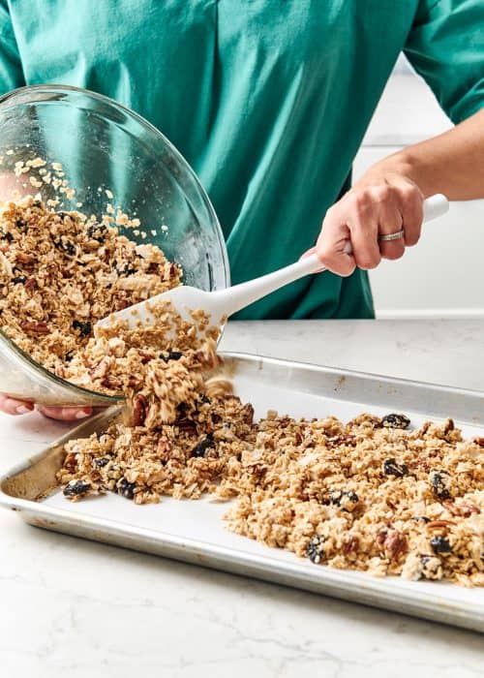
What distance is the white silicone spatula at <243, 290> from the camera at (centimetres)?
about 102.5 centimetres

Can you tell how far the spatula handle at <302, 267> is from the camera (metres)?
about 1.016 metres

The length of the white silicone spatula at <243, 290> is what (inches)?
about 11.1 inches

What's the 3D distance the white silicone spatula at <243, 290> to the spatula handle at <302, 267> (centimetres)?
about 4.9 centimetres

